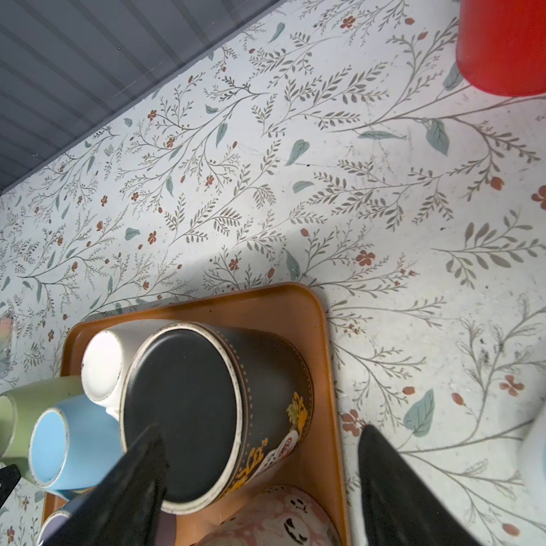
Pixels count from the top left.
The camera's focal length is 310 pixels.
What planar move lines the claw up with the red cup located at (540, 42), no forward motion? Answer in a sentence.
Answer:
Lining the jaws up with the red cup located at (540, 42) requires a translation of 182 millimetres right and 119 millimetres up.
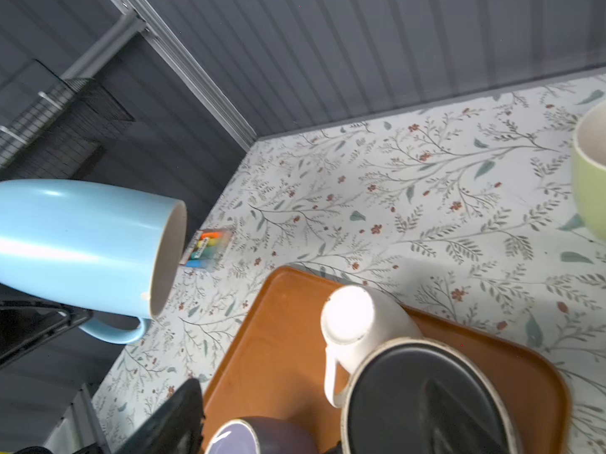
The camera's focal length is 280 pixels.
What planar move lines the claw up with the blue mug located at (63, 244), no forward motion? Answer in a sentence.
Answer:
Lining the jaws up with the blue mug located at (63, 244) requires a translation of 144 millimetres left and 7 millimetres up.
